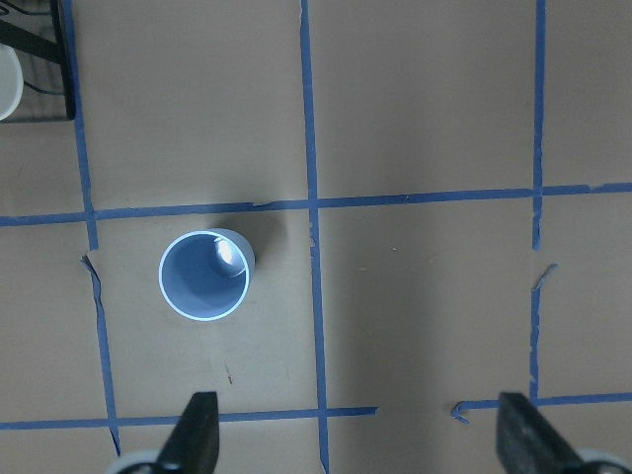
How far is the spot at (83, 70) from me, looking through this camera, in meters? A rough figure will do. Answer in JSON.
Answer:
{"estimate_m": 0.47}
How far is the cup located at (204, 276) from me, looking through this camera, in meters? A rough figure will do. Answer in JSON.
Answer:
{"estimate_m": 0.48}
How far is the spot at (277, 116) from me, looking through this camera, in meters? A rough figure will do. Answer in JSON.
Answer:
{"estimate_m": 0.48}
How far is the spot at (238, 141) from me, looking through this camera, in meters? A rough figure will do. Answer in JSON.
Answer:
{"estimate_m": 0.48}
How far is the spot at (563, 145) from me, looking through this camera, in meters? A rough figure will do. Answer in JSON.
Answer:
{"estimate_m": 0.48}
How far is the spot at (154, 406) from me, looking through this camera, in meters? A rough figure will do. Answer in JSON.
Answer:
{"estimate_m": 0.52}
